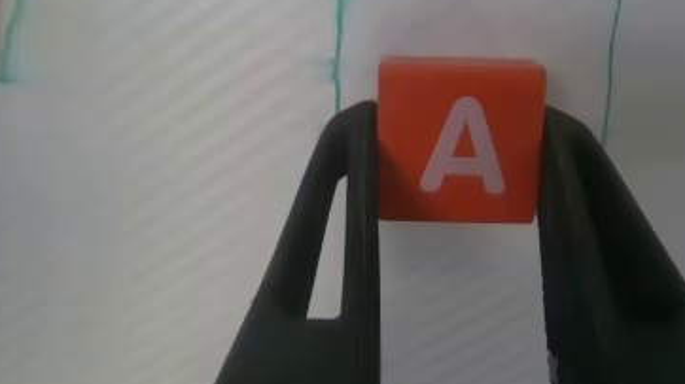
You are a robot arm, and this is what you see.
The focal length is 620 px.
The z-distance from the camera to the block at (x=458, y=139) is 0.11 m.
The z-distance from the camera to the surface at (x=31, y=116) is 0.14 m.
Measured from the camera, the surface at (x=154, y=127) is 0.14 m away.
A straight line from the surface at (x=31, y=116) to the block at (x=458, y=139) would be 0.10 m long.
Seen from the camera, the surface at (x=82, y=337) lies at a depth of 0.16 m.
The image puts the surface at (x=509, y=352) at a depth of 0.14 m.
